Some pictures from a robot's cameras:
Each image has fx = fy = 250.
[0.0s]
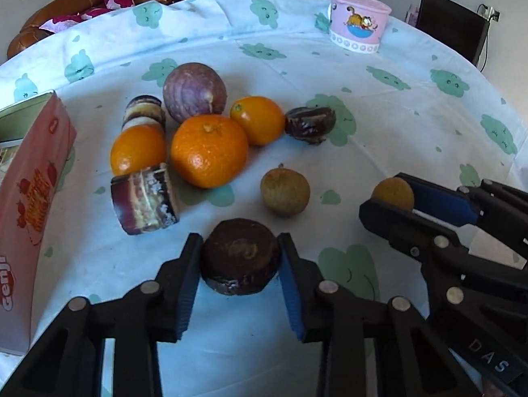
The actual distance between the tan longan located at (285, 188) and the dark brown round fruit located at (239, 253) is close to 4.3 centimetres.
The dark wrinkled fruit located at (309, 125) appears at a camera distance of 15.4 centimetres.
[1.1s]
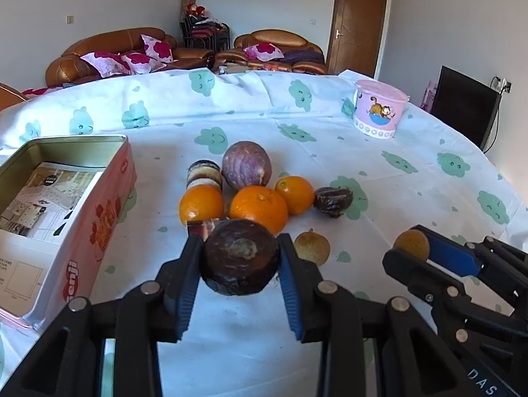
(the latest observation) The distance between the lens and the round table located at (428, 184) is 27.7 centimetres.
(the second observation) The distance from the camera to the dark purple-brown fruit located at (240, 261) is 9.9 centimetres.
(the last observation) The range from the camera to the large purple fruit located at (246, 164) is 21.4 centimetres.
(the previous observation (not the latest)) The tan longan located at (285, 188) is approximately 2.8 centimetres in width.
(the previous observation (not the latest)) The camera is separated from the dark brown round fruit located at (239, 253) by 10.1 centimetres.
